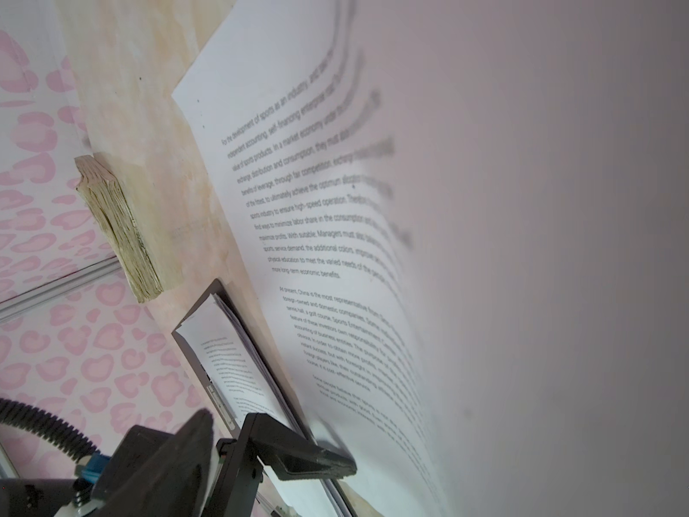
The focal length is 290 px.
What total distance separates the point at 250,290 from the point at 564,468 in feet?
0.60

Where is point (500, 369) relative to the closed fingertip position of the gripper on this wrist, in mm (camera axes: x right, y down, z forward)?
(58, -17, 3)

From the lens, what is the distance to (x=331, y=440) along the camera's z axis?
0.736ft

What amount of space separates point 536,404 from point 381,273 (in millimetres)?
61

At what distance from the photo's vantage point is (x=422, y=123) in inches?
3.15

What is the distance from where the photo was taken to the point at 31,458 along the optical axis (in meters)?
0.63

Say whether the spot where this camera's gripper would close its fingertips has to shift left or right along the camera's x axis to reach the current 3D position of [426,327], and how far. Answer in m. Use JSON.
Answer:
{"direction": "right", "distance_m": 0.038}

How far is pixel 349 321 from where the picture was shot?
0.14m

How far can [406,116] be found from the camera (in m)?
0.08

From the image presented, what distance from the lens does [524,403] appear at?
96 millimetres

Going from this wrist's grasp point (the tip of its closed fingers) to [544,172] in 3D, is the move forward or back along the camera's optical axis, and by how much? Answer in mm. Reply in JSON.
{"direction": "back", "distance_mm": 26}

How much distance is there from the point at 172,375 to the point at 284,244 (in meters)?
0.90

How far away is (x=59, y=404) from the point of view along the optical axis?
2.236 ft

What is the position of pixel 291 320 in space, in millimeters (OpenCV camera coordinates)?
(-35, 38, 185)

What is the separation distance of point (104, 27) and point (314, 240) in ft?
0.72

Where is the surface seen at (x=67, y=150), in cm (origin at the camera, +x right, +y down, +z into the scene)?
(-43.5, -15.8, 42.1)

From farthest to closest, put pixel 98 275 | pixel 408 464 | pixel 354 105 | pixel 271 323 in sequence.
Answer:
pixel 98 275 → pixel 271 323 → pixel 408 464 → pixel 354 105

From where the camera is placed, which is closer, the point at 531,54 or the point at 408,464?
the point at 531,54

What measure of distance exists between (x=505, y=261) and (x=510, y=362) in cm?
3.2

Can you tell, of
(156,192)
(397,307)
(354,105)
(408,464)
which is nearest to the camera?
(354,105)

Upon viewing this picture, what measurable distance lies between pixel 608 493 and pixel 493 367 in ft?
0.14

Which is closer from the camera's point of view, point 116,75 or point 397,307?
point 397,307

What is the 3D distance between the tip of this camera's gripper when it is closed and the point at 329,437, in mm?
154

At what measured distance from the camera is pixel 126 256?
41.1 centimetres

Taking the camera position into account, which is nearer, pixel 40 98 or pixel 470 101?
pixel 470 101

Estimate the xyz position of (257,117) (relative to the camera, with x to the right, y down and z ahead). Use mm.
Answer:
(-39, -58, 124)

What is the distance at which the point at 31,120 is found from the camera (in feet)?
1.15
